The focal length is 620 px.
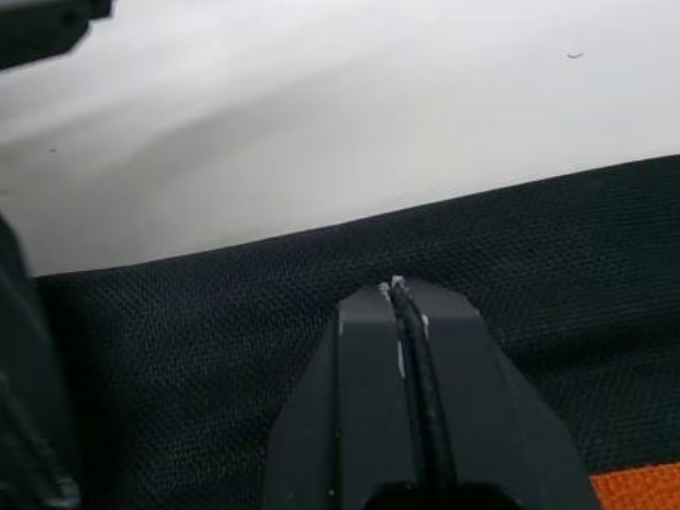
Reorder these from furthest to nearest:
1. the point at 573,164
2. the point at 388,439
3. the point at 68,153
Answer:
the point at 68,153, the point at 573,164, the point at 388,439

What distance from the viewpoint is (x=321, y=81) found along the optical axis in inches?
6.66

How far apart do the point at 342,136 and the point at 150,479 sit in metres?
0.094

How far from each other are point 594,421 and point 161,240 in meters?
0.092

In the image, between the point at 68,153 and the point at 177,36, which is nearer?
the point at 68,153

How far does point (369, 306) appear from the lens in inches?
3.16

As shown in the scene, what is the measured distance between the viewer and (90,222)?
0.463ft

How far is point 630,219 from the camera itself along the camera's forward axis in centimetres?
11.7

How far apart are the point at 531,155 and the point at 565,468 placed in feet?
0.305

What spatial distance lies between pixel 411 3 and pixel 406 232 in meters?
0.100

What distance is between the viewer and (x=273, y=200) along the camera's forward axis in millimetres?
140

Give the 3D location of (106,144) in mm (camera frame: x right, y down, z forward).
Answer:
(-61, -29, 161)

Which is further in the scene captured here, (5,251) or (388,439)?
(5,251)

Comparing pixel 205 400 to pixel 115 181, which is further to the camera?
pixel 115 181

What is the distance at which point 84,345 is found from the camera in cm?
10.4

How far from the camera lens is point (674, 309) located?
104mm

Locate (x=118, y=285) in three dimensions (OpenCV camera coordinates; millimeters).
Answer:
(-40, 6, 112)

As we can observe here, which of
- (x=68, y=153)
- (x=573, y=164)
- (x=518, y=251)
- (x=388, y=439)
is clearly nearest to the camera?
(x=388, y=439)

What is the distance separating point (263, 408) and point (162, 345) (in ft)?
0.066

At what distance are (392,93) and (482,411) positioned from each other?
0.116 meters

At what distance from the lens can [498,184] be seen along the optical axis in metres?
0.135

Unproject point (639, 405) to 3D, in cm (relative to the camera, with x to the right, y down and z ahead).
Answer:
(4.6, 2.3, 9.5)

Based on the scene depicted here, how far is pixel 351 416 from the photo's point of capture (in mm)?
63
